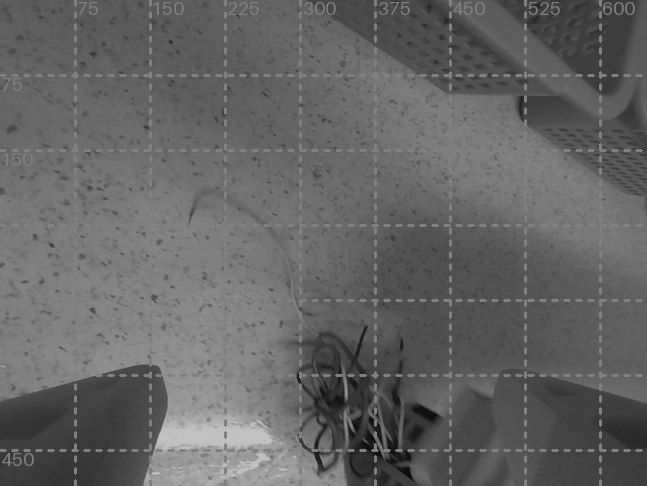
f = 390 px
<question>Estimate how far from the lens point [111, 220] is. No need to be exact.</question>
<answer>~19 centimetres</answer>
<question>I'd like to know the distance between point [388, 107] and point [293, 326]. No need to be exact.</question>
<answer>~16 centimetres</answer>
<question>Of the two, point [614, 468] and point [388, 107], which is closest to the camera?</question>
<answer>Point [614, 468]</answer>
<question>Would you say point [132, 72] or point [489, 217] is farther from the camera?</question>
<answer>Point [489, 217]</answer>
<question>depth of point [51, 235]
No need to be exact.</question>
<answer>~18 centimetres</answer>
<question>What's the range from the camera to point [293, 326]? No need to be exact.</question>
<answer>~24 centimetres</answer>
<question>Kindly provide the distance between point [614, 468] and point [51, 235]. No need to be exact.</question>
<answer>~21 centimetres</answer>
